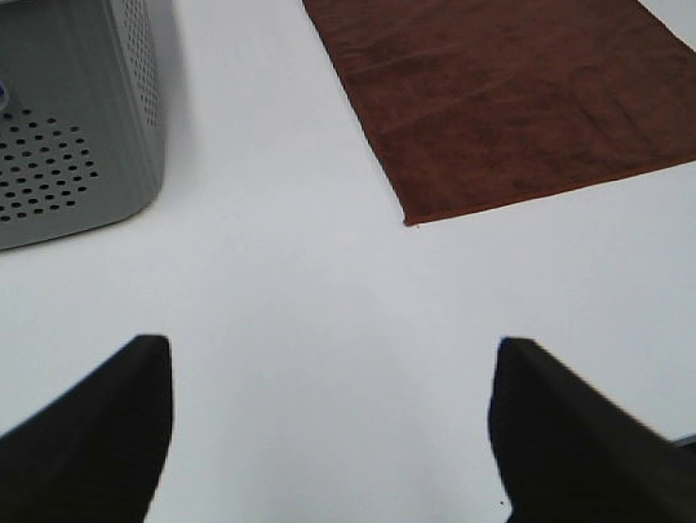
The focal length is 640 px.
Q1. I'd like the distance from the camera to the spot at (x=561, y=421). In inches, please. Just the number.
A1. 3.7

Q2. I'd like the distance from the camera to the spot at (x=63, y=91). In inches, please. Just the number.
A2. 13.9

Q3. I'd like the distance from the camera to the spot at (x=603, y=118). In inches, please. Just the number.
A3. 21.3

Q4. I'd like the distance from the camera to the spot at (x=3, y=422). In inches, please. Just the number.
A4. 14.8

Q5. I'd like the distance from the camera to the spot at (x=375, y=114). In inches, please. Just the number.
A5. 21.3

